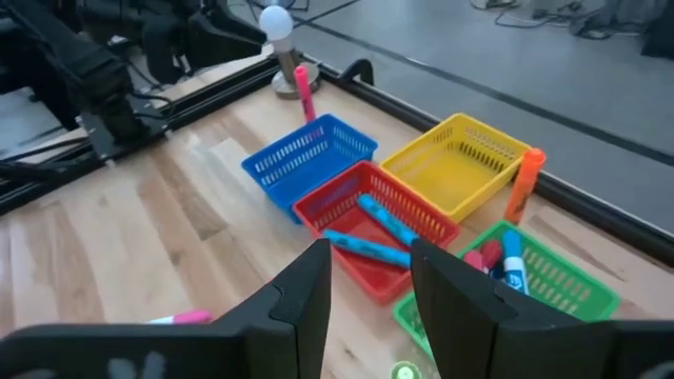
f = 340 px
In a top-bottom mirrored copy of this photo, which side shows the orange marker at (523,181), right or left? Right.
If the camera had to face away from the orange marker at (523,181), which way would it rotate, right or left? Left.
